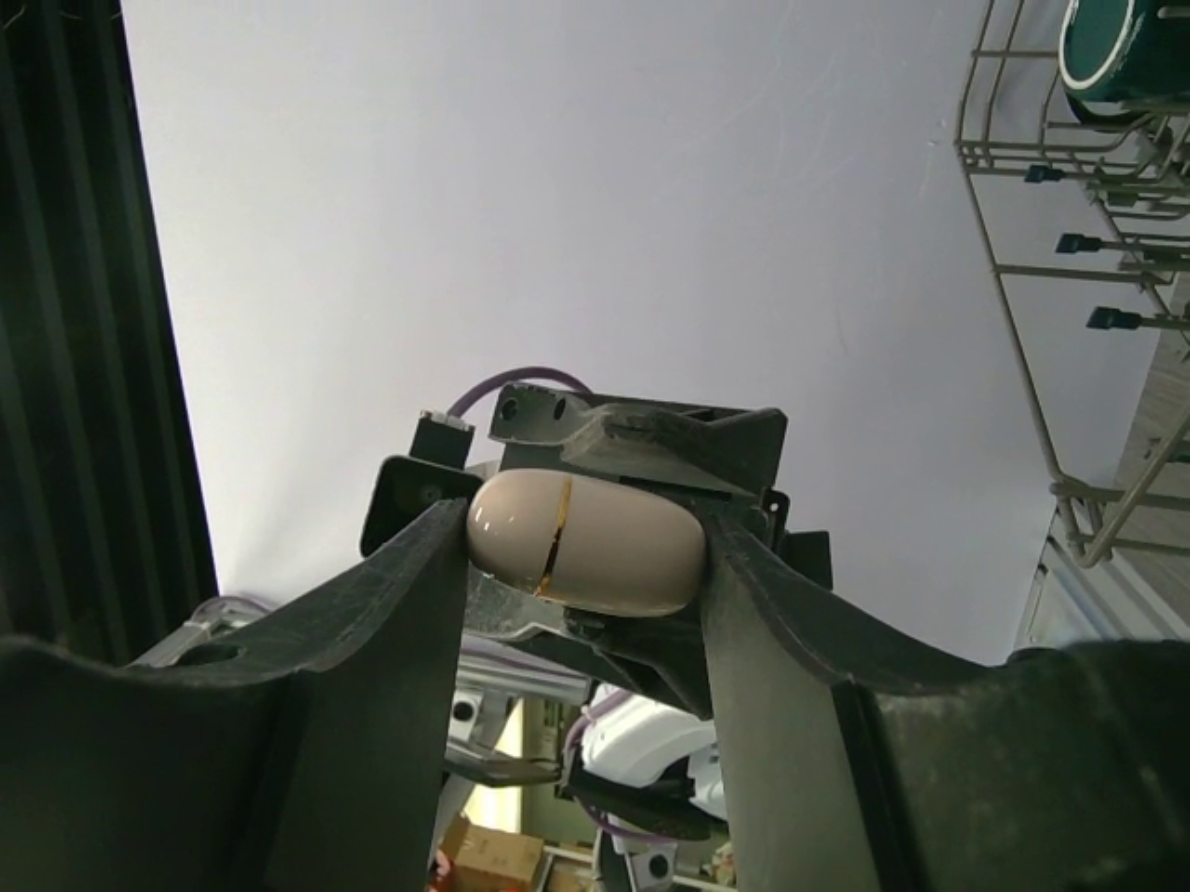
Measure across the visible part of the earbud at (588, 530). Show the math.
Real span ≈ 2.4 cm
Edges: (570, 606), (601, 480)
Span in the image = √((601 - 570)² + (606 - 480)²) = 130 px
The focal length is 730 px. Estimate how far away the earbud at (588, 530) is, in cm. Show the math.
Distance = focal length × real span / span in the image = 730 × 2.4 / 130 = 13.5 cm
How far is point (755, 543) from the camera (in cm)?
12.1
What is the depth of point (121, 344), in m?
2.821
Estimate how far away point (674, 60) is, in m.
0.606
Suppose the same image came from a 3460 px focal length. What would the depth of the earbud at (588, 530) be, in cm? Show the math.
Distance = focal length × real span / span in the image = 3460 × 2.4 / 130 = 63.9 cm
